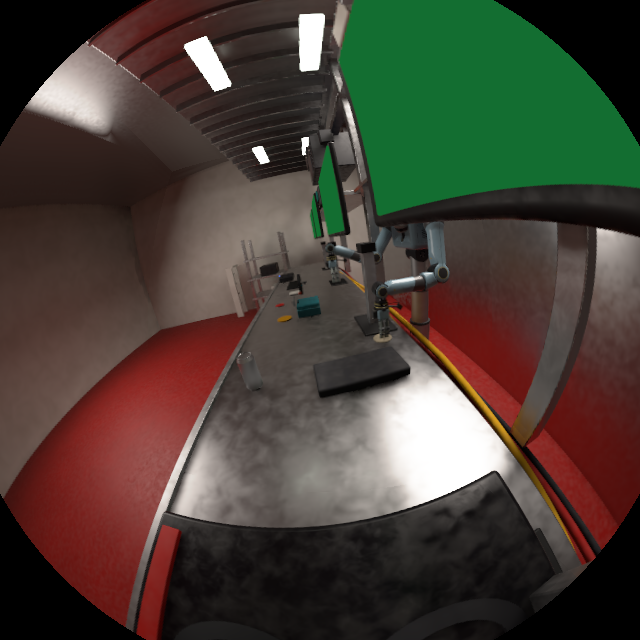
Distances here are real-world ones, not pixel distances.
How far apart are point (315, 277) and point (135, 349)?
510.2 cm

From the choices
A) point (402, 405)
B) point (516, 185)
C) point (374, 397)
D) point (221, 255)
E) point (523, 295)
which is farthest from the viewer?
point (221, 255)

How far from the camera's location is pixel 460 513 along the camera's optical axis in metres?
0.22

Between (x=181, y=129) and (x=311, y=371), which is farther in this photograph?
(x=181, y=129)

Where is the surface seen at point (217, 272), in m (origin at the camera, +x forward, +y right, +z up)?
(5.098, -2.618, 1.213)

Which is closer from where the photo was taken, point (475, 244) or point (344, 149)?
point (475, 244)

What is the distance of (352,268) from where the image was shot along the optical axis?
530.1 cm

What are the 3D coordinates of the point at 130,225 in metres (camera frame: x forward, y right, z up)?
(4.224, -5.460, 2.723)

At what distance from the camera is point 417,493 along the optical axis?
1.109 ft

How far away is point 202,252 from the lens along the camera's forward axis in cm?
488.0

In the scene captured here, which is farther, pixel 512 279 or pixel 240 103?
pixel 240 103

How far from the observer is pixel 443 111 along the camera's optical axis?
0.397 ft

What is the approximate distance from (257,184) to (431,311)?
4.66m

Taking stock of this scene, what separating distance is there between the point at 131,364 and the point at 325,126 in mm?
5651

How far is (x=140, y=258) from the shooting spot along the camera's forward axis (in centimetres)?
470.8

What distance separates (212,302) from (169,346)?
1.76 metres

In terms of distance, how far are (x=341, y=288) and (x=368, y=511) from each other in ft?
6.25

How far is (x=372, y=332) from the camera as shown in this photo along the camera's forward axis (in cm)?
108.0

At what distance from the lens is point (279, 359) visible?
40.12 inches

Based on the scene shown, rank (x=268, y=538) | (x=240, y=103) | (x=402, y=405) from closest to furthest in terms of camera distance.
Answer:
1. (x=268, y=538)
2. (x=402, y=405)
3. (x=240, y=103)

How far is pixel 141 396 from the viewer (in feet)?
7.58

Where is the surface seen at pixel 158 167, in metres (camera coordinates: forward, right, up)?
(2.990, -3.480, 3.286)

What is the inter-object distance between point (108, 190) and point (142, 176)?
92.0 centimetres
